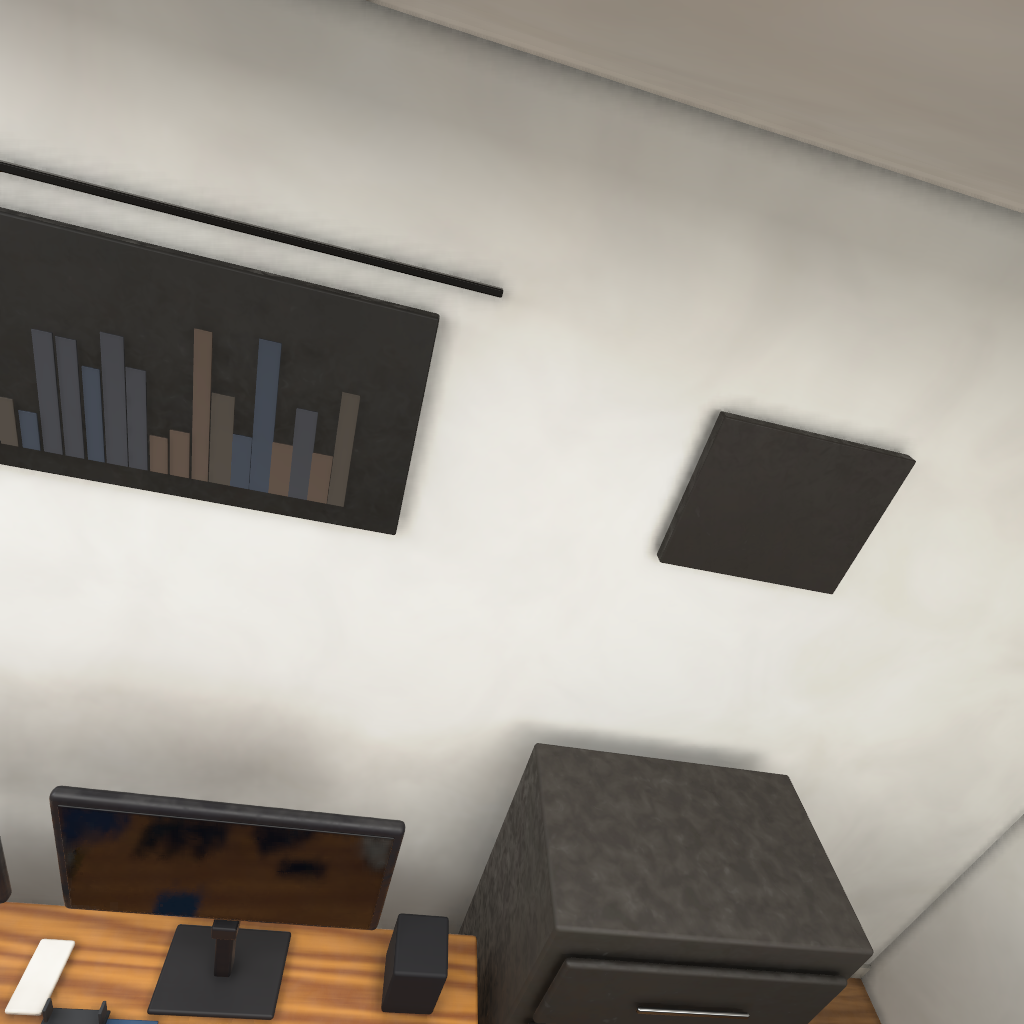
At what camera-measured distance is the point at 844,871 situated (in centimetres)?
225.7

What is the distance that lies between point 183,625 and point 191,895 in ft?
1.847

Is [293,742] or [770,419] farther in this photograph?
[293,742]

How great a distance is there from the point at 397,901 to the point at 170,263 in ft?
6.673

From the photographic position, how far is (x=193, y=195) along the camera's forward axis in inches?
42.68

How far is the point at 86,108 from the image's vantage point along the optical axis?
3.328ft

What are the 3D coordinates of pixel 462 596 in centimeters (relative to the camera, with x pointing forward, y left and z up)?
(154.6, 11.6, -19.8)

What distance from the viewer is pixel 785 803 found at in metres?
1.701

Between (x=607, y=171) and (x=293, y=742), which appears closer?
(x=607, y=171)

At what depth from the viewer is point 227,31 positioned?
976 millimetres

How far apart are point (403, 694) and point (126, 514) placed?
0.771m

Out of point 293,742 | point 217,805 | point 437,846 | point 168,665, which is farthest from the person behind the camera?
point 437,846

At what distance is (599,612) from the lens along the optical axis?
1.597 meters

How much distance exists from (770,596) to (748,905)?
67.9 centimetres

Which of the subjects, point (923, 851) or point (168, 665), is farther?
point (923, 851)

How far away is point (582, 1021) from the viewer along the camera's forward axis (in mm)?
1426

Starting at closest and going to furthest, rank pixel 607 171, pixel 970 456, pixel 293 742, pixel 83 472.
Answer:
pixel 607 171, pixel 83 472, pixel 970 456, pixel 293 742

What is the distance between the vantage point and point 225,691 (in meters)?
1.657

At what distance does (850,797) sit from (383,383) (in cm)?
189.2

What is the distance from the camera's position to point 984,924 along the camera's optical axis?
220.0 cm

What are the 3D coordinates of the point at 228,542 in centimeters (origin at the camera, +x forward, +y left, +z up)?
(143.2, 61.5, -6.6)

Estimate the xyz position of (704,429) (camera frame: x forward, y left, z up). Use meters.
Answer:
(1.360, -0.396, 0.170)

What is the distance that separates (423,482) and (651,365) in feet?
1.700
